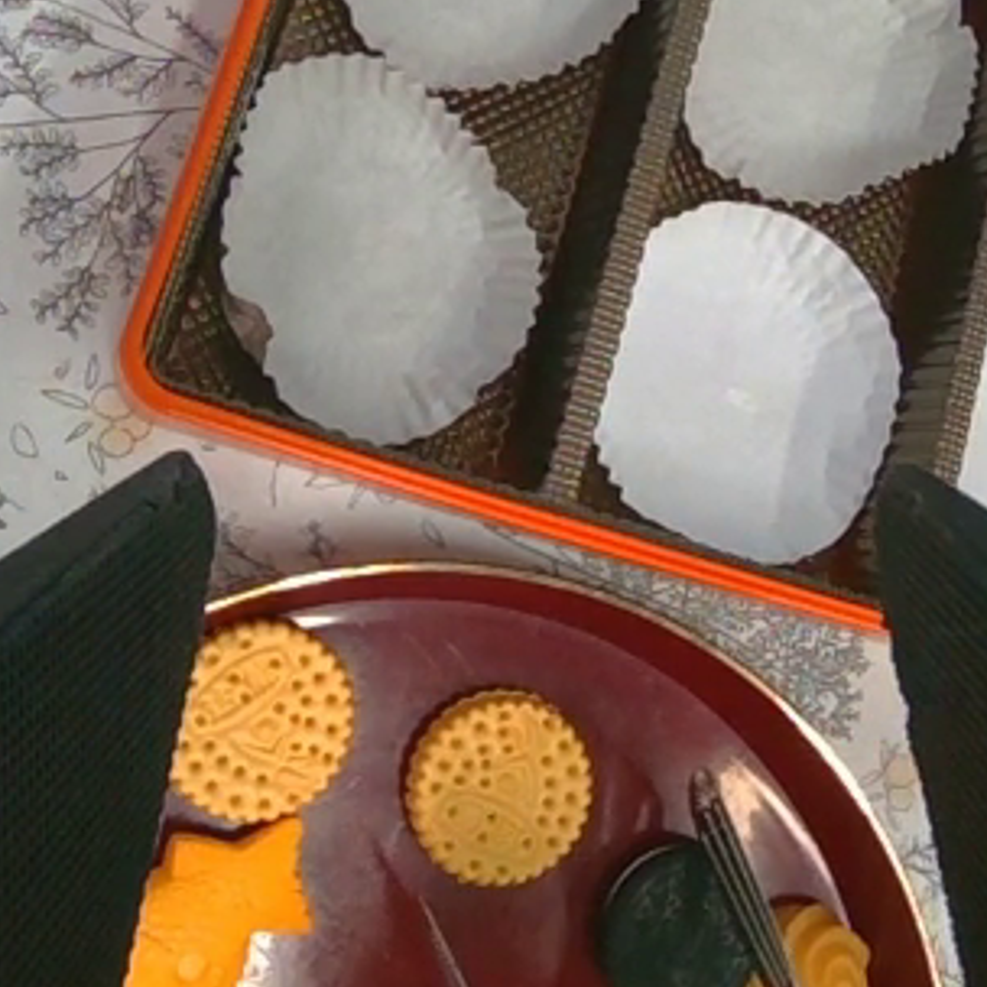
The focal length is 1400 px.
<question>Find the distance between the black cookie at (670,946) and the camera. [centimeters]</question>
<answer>The camera is 36.3 centimeters from the black cookie at (670,946).</answer>
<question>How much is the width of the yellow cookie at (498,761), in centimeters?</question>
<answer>Probably around 4.7 centimeters.</answer>
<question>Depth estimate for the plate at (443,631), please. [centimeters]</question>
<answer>Approximately 36.5 centimeters.</answer>
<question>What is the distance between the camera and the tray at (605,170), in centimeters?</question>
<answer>Looks like 37.1 centimeters.</answer>
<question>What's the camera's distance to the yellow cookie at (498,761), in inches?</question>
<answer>Roughly 14.0 inches from the viewpoint.</answer>
